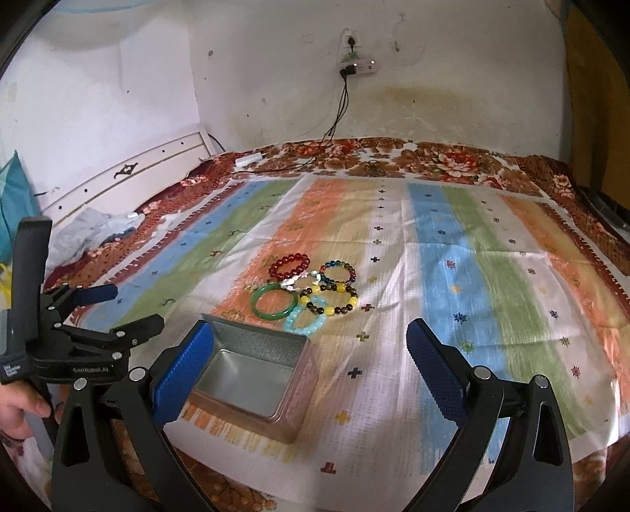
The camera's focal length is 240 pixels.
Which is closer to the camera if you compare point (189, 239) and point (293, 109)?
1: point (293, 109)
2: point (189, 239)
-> 2
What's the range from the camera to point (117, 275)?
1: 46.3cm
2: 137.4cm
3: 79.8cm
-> 1
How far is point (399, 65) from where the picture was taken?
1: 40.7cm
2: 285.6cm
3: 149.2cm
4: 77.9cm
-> 4
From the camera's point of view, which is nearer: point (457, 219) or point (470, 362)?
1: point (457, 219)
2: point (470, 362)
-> 2
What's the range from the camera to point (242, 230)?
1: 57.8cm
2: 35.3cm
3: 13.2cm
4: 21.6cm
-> 1
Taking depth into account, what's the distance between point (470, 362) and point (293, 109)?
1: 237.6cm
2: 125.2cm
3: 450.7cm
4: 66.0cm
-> 2
